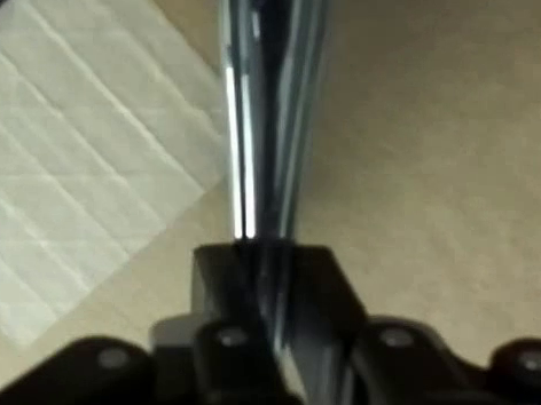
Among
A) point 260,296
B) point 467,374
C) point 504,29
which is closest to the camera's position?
point 467,374

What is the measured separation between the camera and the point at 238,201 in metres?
0.167

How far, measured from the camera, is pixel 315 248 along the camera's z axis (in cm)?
16.9

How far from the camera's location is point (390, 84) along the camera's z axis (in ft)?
0.611

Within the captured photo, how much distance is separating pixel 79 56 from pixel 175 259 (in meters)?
0.050

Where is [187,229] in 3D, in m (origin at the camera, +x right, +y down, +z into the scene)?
(-0.019, 0.006, 0.187)

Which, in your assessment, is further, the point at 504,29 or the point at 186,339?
the point at 504,29

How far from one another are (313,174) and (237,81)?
35mm

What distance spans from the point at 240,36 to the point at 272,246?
4.1 centimetres

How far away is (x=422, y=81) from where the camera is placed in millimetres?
187

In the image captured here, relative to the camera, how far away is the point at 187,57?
0.177m

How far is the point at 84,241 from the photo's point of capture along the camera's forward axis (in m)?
0.183

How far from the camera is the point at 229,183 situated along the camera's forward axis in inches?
7.31

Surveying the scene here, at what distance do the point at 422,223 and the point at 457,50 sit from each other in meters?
0.038

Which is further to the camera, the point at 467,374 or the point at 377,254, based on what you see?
the point at 377,254

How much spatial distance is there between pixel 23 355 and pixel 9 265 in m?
0.022

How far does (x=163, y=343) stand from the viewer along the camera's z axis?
0.473ft

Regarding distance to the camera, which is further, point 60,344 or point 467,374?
point 60,344

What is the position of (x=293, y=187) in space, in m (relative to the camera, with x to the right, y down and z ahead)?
(0.004, -0.003, 0.167)

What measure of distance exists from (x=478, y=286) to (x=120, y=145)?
8.7 centimetres

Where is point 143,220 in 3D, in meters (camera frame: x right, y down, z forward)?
(-0.028, 0.004, 0.184)

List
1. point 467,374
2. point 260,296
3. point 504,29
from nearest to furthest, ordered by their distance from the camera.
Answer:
1. point 467,374
2. point 260,296
3. point 504,29

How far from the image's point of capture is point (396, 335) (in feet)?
0.440
